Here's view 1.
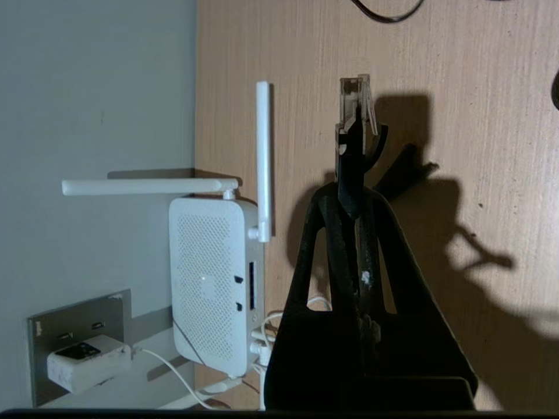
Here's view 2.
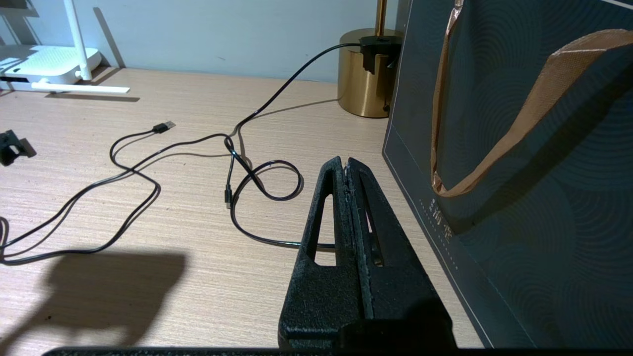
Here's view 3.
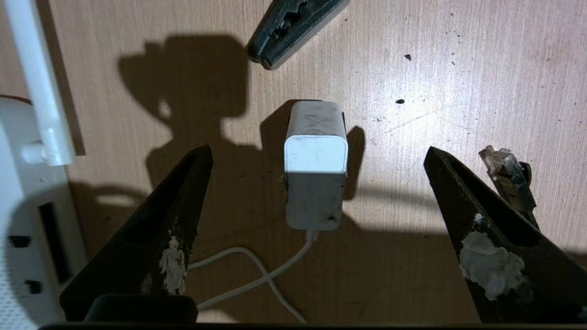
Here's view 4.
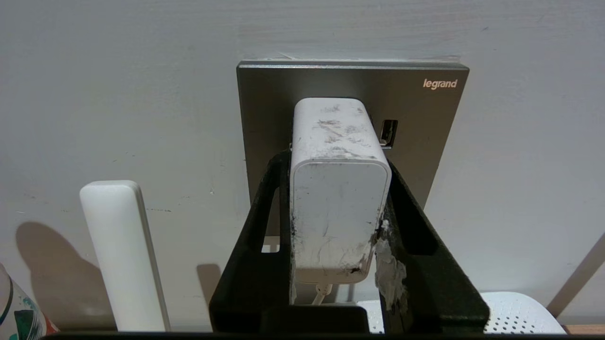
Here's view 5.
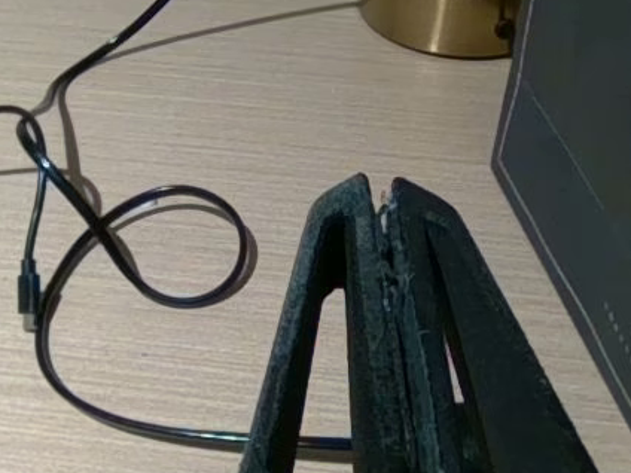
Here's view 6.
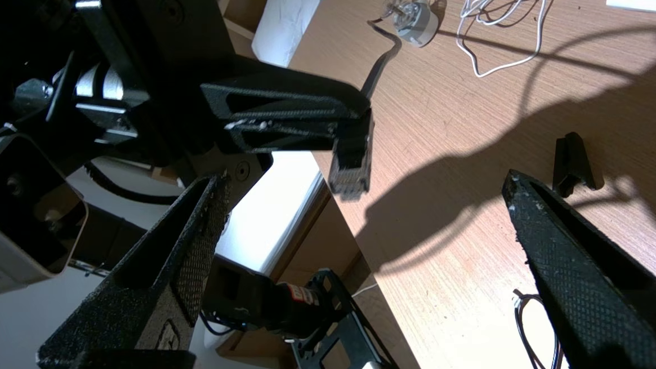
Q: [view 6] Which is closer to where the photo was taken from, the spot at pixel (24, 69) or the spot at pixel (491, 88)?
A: the spot at pixel (24, 69)
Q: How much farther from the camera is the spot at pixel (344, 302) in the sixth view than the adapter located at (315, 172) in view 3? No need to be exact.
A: 49cm
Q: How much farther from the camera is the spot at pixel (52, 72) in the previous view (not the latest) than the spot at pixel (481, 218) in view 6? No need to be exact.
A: 12cm
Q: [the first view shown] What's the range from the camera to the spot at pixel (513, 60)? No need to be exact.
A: ~29cm
